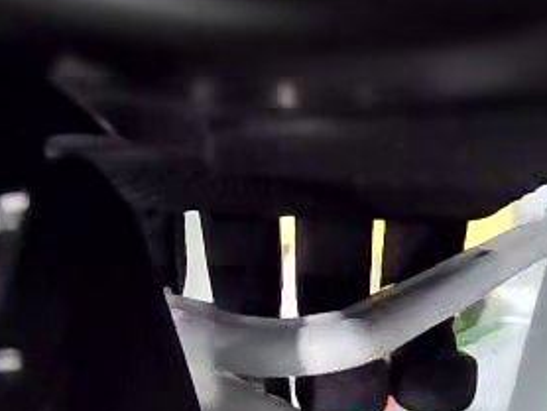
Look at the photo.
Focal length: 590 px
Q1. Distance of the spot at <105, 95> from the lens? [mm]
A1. 52

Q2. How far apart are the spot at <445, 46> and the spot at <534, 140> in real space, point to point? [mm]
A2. 21

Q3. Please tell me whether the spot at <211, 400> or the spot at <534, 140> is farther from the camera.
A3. spot at <211, 400>

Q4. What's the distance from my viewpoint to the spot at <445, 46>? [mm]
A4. 49

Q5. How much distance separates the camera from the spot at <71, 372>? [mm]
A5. 46

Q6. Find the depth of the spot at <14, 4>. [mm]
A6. 46

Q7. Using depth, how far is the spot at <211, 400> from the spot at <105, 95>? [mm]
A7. 53

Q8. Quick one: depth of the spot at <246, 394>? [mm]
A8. 91

